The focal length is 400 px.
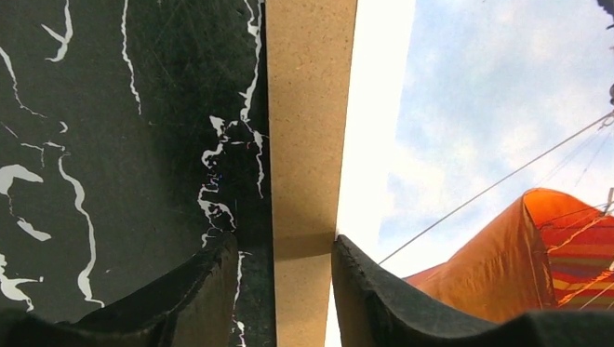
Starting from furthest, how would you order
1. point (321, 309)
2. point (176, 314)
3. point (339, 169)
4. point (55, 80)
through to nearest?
1. point (321, 309)
2. point (339, 169)
3. point (55, 80)
4. point (176, 314)

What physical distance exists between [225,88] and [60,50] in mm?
45

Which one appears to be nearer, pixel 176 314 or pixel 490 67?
pixel 176 314

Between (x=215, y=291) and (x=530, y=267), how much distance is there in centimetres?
13.4

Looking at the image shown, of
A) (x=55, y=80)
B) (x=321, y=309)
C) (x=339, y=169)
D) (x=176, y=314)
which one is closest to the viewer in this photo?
(x=176, y=314)

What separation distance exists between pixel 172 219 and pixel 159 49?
0.057 metres

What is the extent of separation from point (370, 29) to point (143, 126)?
73 millimetres

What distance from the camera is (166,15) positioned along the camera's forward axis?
107mm

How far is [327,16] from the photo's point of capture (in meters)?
0.112

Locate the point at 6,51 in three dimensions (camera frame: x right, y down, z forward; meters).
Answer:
(-0.080, -0.032, 0.104)

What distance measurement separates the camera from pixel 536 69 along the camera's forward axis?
0.127 m

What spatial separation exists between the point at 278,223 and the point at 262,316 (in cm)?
5.1

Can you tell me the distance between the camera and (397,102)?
12.7 cm

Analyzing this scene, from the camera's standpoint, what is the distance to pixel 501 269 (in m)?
0.166

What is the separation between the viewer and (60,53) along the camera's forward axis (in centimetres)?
10.7

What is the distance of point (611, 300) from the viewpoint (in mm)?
184

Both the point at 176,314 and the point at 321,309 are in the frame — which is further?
the point at 321,309

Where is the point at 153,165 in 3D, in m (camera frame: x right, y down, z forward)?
(-0.049, -0.003, 0.127)

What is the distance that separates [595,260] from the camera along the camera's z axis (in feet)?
0.559

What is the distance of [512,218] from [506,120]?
42 millimetres

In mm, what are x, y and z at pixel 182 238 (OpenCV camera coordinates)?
(-45, 23, 142)

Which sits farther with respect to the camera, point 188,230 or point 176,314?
point 188,230

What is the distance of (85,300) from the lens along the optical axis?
147mm
